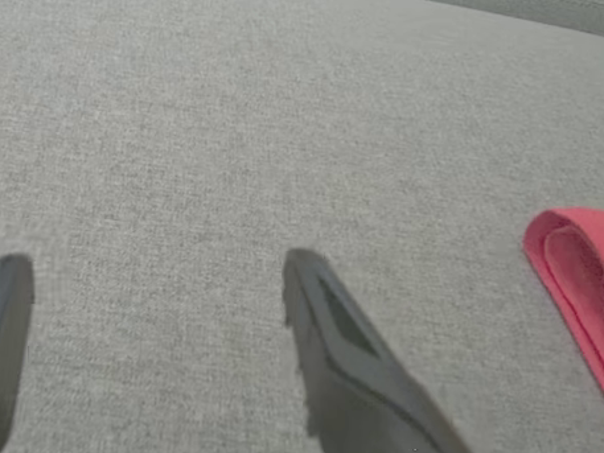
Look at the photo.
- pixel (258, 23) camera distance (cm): 33
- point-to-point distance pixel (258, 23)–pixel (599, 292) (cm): 20
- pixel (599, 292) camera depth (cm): 24
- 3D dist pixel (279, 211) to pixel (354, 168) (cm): 4
